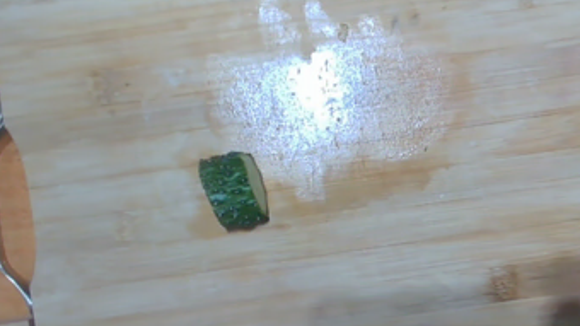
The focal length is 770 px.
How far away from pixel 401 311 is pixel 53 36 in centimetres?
23.4

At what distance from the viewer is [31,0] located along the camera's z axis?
0.42m

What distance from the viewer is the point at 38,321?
415mm

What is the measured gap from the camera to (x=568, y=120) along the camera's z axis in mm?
403

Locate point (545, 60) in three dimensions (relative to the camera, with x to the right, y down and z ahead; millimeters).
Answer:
(133, -53, 404)

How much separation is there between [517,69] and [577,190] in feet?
0.23

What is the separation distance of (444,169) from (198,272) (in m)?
0.14

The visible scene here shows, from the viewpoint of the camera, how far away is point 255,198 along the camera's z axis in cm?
37.9

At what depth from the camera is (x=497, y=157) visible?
0.40 m

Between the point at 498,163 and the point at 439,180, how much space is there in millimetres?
33

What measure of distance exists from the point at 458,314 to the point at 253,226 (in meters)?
0.12

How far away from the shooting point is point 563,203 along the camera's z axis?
1.321 ft

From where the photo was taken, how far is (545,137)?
40.4 cm

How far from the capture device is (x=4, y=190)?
1.409 ft

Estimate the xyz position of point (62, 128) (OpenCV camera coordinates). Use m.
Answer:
(-0.120, -0.018, 0.415)

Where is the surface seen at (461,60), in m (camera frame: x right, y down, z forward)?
(0.090, -0.053, 0.405)

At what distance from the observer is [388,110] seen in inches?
16.04

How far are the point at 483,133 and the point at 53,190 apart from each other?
0.23m
